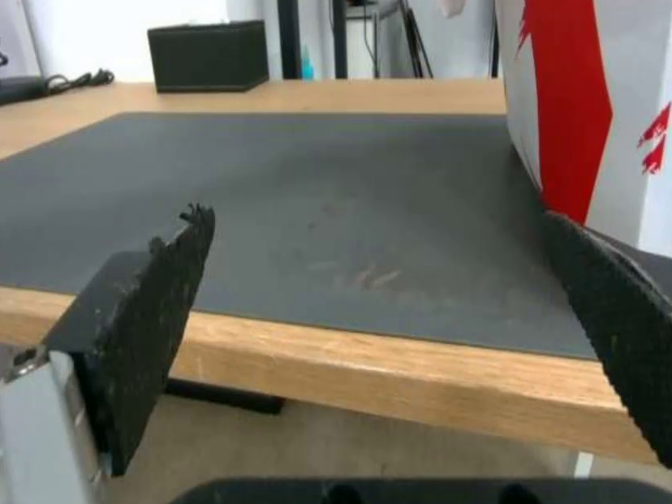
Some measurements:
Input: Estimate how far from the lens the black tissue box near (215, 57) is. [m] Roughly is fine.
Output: 0.76
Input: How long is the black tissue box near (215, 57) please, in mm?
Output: 225
